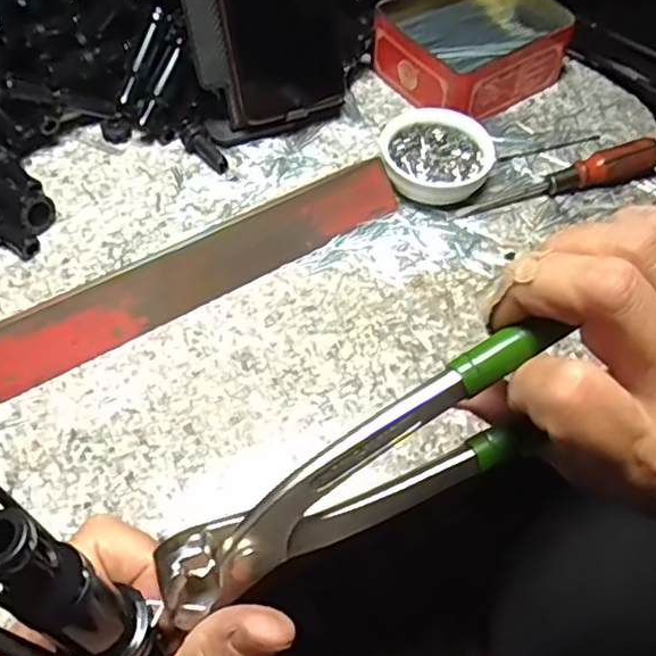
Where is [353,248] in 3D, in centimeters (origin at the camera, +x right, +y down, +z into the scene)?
(1.6, -5.0, 42.7)

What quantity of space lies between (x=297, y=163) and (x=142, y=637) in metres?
0.352

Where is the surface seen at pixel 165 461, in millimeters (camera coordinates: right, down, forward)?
(-81, 67, 343)

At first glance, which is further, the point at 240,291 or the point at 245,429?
the point at 240,291

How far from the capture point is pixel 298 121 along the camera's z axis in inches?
18.76

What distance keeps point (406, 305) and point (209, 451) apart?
143mm

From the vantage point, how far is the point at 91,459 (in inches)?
13.49

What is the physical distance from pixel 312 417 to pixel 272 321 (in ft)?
0.219

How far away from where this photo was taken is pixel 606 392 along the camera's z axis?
17.6 centimetres

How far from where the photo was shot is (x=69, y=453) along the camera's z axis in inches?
13.57

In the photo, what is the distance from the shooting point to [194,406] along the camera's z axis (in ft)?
1.182

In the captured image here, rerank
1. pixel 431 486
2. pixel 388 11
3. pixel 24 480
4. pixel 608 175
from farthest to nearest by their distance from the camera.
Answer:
pixel 388 11 → pixel 608 175 → pixel 24 480 → pixel 431 486

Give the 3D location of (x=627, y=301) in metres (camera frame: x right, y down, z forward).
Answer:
(0.077, -0.007, 0.172)

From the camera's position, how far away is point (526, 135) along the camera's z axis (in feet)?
1.620

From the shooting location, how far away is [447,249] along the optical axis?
16.72 inches

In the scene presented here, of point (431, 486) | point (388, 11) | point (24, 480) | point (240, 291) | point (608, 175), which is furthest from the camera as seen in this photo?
point (388, 11)

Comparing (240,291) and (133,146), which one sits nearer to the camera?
(240,291)

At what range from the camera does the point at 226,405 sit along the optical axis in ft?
1.185

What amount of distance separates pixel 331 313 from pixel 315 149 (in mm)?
143

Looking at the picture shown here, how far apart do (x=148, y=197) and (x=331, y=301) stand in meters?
0.145

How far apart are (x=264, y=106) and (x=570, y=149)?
564 mm

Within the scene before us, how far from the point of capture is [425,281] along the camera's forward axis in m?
0.413

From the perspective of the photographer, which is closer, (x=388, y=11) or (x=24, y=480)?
(x=24, y=480)
